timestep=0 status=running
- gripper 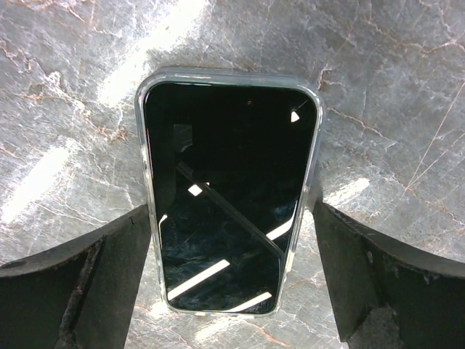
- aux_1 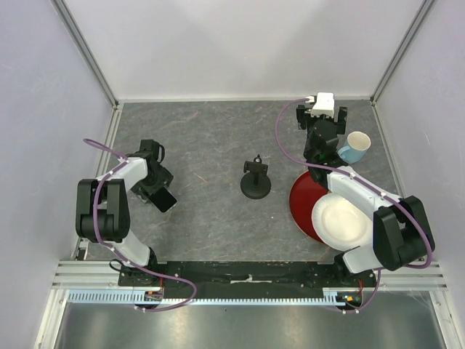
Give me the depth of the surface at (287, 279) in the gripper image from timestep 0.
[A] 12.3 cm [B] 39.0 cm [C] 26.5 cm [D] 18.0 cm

[D]

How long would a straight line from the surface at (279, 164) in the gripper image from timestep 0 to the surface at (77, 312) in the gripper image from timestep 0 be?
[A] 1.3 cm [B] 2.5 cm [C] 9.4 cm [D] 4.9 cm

[C]

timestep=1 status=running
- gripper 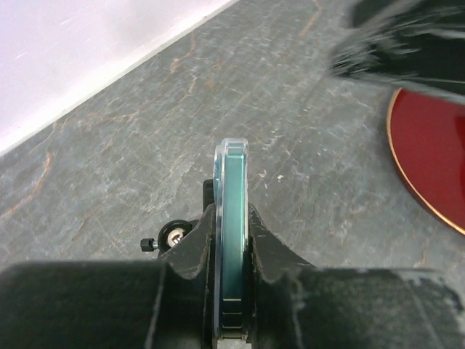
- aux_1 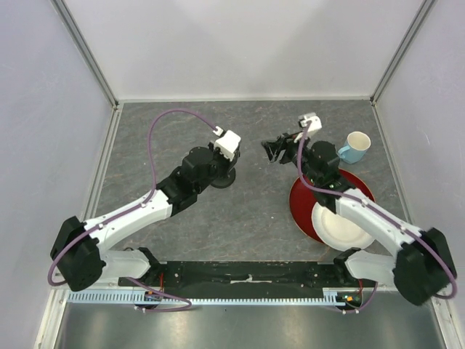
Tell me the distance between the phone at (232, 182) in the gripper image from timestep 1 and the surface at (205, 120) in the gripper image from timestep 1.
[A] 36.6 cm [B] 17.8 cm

[A]

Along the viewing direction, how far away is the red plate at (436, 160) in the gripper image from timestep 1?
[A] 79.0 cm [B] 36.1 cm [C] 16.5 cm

[B]

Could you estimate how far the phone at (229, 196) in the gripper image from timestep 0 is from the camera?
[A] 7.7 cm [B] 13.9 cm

[B]

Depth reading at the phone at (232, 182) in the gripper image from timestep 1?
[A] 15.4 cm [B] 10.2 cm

[B]

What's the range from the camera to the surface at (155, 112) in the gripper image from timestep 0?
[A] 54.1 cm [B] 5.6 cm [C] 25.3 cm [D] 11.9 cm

[D]

